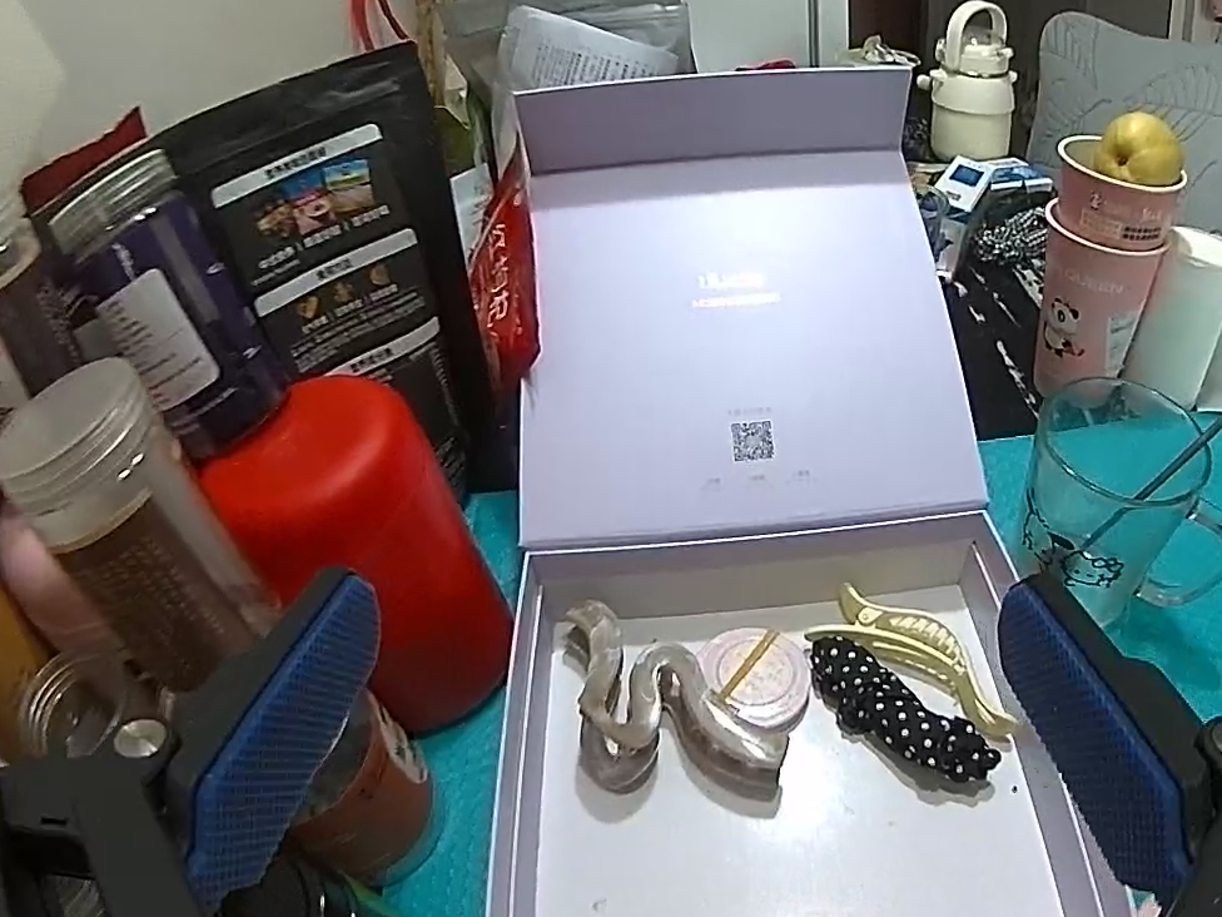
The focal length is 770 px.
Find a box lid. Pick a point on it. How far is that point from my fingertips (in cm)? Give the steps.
Where the fingertips would meet: at (679, 553), depth ~ 13.1 cm
Box lid: at (744, 322), depth ~ 39.0 cm
Ahead = object depth - fingertip depth = 39.0 - 13.1 = 25.9 cm
Right of the fingertips ~ 3.3 cm
Down from the fingertips ~ -5.0 cm
Distance = sqrt(ahead**2 + right**2 + down**2) = sqrt(25.9**2 + 3.3**2 + (-5.0)**2) = 26.6 cm
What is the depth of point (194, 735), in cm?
6.5
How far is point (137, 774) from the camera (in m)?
0.06
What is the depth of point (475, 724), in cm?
32.6
